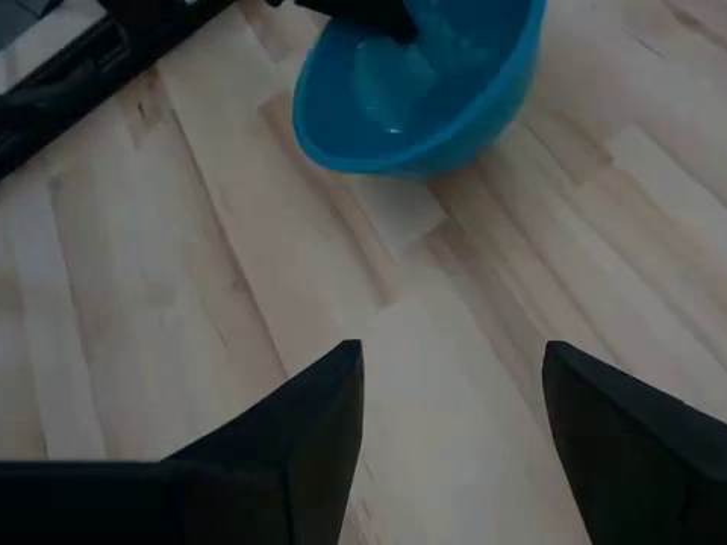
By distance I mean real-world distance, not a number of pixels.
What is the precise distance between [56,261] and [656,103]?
45.4cm

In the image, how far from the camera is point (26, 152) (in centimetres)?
48.0

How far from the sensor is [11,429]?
0.376 metres

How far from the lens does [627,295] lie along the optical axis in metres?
0.240

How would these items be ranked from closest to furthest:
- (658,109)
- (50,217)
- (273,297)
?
1. (658,109)
2. (273,297)
3. (50,217)

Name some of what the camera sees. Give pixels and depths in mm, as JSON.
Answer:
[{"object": "blue bowl", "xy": [412, 79], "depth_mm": 309}]

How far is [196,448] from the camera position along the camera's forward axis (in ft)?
0.204

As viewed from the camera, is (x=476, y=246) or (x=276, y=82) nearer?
(x=476, y=246)

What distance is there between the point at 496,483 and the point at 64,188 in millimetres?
430

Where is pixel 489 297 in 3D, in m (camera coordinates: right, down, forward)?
(0.071, 0.014, 0.268)

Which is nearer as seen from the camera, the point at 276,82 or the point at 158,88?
the point at 276,82

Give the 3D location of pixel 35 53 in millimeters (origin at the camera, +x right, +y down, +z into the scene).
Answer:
(-346, -232, 547)

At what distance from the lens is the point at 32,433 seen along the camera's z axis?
0.366 metres

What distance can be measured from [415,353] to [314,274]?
87 mm

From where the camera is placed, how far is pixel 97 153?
1.475 ft

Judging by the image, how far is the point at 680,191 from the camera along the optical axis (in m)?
0.246

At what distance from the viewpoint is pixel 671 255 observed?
0.780ft
